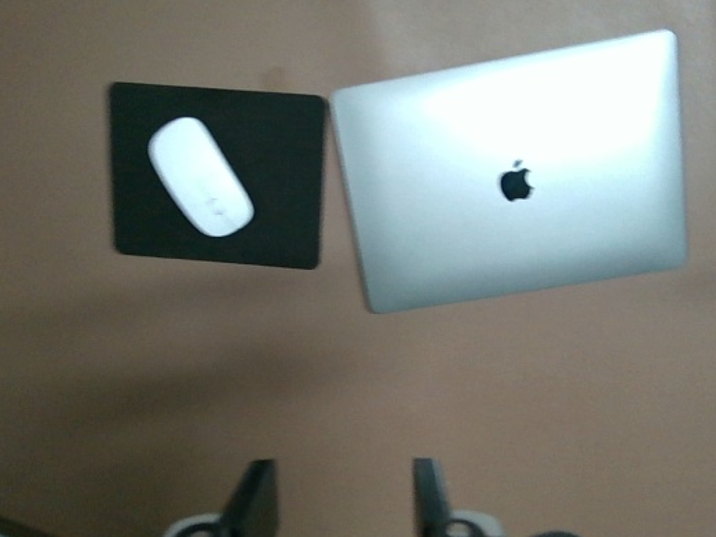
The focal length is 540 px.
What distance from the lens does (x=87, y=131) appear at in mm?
517

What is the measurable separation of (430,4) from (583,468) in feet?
1.575

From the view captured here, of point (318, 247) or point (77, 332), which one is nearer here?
point (318, 247)

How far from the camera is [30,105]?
51.6 cm

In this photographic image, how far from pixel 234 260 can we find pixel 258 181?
82 mm

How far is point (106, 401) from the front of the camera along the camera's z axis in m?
0.570

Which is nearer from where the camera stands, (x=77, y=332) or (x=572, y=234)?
(x=572, y=234)

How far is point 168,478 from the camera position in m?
0.582

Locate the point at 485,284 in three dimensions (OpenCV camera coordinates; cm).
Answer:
(12.3, 1.5, 51.0)

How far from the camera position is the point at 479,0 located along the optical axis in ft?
1.532

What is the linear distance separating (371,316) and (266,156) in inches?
7.18

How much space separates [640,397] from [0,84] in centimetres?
69.1

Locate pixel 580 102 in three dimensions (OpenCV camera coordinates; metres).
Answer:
(0.198, -0.148, 0.471)

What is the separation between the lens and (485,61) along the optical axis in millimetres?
476

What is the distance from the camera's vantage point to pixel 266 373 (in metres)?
0.549

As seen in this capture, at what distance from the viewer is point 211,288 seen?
0.537 m

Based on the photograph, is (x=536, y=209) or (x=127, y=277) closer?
(x=536, y=209)

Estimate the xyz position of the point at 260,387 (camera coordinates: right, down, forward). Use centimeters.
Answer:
(-10.0, 12.4, 55.3)

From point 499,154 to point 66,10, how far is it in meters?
0.413

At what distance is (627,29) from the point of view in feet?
1.514

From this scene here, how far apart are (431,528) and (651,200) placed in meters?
0.462
